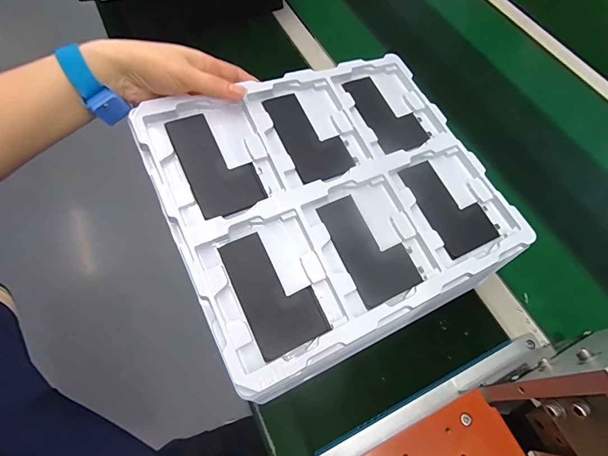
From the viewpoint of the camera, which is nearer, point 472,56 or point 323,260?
point 323,260

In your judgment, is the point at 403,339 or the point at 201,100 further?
the point at 403,339

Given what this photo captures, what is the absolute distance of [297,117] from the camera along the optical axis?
1.230 feet

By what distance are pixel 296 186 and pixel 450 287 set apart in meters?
0.176

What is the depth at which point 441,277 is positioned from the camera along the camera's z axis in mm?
321

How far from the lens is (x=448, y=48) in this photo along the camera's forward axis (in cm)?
60.7

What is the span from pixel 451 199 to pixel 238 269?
22.8 centimetres

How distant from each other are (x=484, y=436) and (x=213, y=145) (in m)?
0.341

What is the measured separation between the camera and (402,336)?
40.4 centimetres

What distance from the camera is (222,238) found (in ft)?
1.034

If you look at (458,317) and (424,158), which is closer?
(424,158)

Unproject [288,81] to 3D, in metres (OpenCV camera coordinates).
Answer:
(-0.016, -0.160, 0.385)

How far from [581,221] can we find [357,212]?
37.0cm

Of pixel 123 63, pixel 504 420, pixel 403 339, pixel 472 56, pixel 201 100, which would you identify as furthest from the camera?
pixel 472 56

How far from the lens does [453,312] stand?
1.385 ft

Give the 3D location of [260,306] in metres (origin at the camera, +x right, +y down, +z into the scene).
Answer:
(-0.037, 0.069, 0.309)

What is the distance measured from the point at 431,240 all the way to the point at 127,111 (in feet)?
1.028

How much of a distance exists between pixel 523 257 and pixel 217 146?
424 millimetres

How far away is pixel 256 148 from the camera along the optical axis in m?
0.350

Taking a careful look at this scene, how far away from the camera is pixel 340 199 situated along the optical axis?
0.348 meters

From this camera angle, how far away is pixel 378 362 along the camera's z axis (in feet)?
1.290

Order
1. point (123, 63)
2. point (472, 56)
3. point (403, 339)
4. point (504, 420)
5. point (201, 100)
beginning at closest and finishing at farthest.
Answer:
point (504, 420) → point (123, 63) → point (201, 100) → point (403, 339) → point (472, 56)

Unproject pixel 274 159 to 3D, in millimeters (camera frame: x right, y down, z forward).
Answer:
(-28, -67, 346)
